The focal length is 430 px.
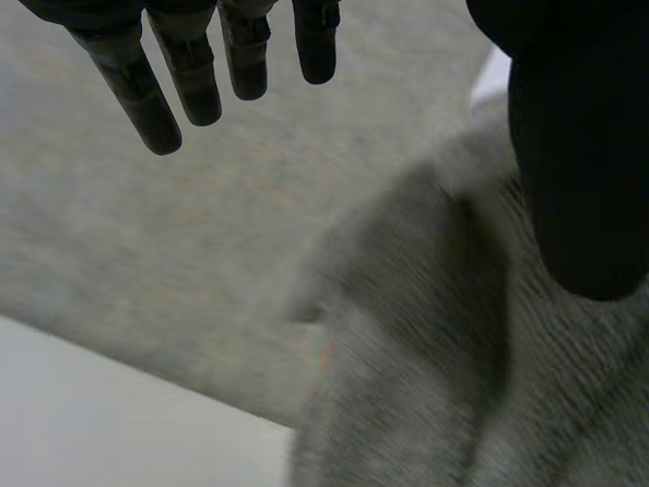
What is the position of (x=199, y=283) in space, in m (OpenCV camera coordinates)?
(-0.147, 0.047, 0.505)

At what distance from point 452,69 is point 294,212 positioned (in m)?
0.269

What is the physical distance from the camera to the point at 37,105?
1.493 feet

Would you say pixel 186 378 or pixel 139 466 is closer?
pixel 139 466

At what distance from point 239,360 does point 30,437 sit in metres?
0.231

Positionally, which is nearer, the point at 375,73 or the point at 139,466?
the point at 139,466

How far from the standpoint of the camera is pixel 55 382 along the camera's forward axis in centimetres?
40.1

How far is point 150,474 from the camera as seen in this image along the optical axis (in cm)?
34.8

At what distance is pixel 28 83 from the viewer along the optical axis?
1.482 feet

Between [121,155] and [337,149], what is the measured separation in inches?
9.57

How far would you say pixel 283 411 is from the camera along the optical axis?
54.1cm

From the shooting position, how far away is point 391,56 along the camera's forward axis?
520 millimetres

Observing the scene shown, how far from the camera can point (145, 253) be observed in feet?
1.609

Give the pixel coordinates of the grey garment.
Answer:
(494, 389)

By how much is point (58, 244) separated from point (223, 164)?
20.0cm

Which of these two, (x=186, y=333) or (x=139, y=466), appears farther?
(x=186, y=333)

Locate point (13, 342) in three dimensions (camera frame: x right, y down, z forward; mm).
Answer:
(-310, 99, 428)

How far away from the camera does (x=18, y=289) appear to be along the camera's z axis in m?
0.470
